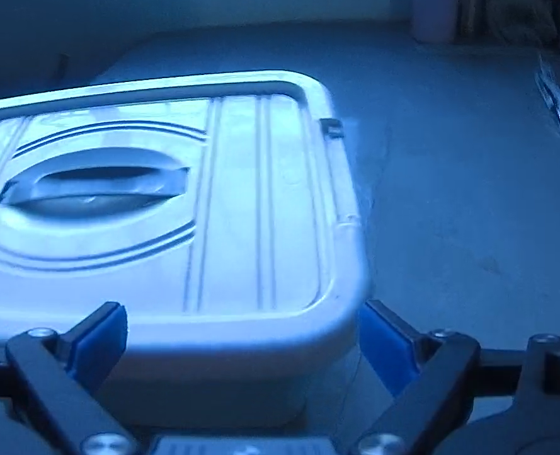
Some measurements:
Point (231,454) and point (421,198): how much farther off is the second one? I need it in centimetres. No need to be exact. Tell me briefly.
45 centimetres behind.
Calculate the distance from point (435,358) to point (100,28). I need it in centimetres. No need to be exact. Answer in a sentence.
I get 92 centimetres.
Find the depth of point (536,249). I need it in centimetres. No need to be exact. Tell me briefly.
Somewhere near 44 centimetres.
Along the camera's optical axis, how much farther is point (100,28) than point (431,292)? I need it in centimetres. No need to be exact. Tell me briefly.
Around 40 centimetres, I think.
Need depth of point (493,127) from the camera. I need it in centimetres. No need to be exact. Tell me briefly.
Estimated at 59 centimetres.
